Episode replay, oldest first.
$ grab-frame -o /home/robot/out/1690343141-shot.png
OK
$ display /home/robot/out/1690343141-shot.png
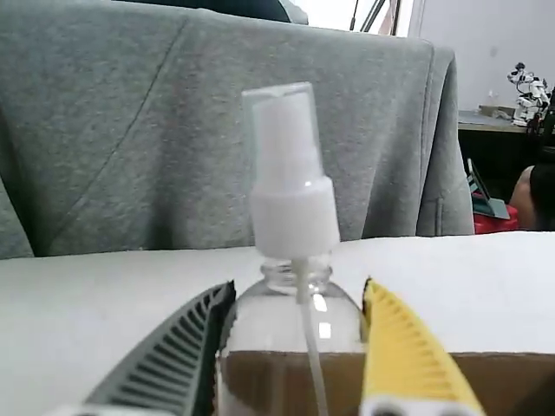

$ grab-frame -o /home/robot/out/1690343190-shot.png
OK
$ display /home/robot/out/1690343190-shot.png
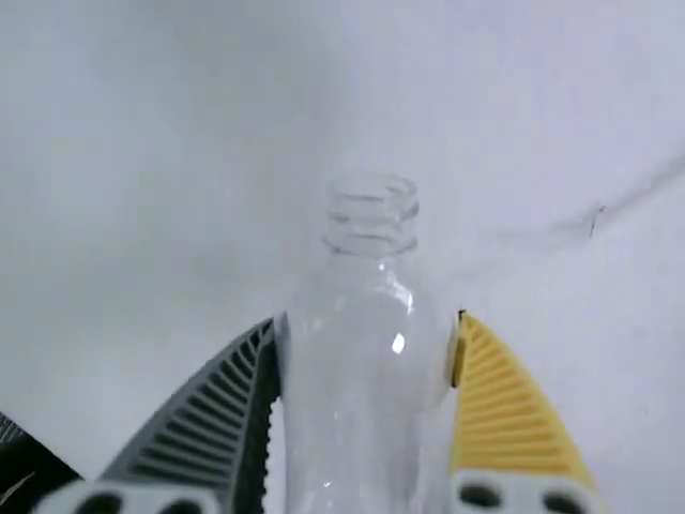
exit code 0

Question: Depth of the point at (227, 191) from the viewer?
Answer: 8.9 inches

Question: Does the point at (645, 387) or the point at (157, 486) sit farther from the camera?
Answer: The point at (645, 387)

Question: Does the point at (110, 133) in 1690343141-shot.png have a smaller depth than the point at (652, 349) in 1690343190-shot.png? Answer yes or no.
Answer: No

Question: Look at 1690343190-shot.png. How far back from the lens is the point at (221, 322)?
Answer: 9.1 inches

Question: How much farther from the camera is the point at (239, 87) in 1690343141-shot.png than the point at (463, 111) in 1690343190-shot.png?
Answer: 3.5 inches

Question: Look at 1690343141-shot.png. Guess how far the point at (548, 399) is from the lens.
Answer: 6.7 inches

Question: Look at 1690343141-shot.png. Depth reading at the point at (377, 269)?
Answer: 12.7 inches

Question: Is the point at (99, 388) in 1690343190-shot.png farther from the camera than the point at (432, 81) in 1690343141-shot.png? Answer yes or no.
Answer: No

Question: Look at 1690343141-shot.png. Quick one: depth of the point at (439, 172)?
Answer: 16.3 inches

